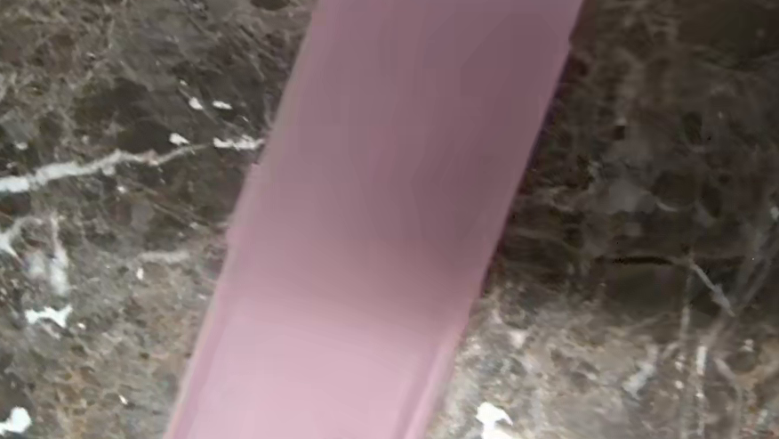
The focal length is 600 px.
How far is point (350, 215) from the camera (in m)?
0.20
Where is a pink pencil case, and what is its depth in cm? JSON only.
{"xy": [371, 214], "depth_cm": 19.7}
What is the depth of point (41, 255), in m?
0.22
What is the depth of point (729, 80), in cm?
17.9
